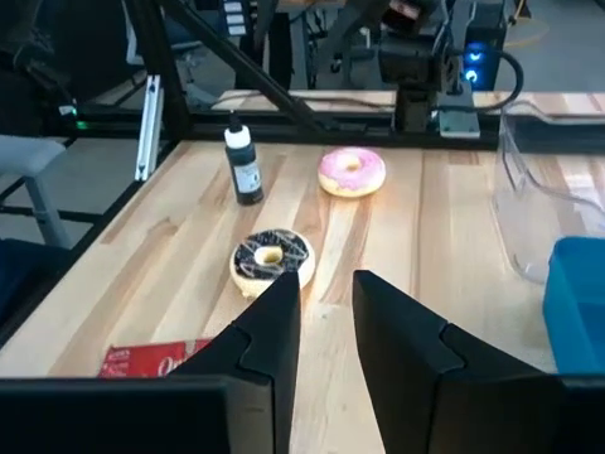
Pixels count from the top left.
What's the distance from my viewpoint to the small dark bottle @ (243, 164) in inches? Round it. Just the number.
18
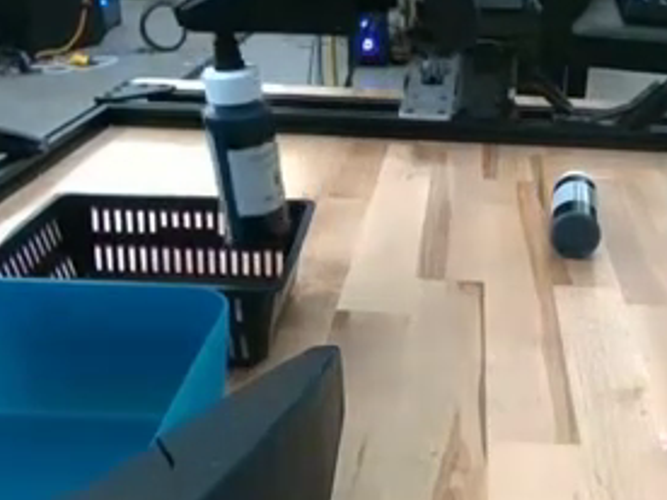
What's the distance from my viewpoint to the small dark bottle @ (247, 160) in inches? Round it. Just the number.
16
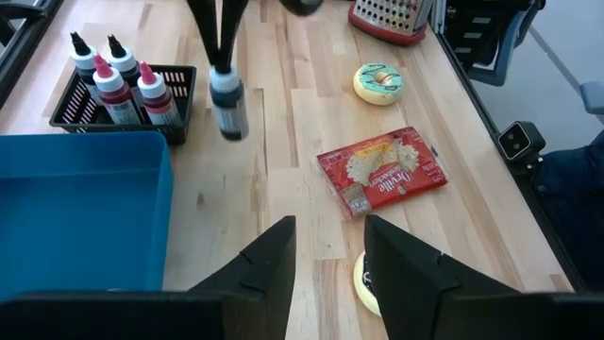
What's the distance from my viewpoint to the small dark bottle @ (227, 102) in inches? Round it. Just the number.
12
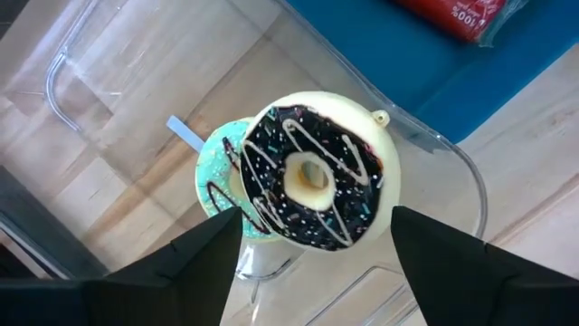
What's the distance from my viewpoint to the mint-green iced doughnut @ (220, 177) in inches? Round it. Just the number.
7
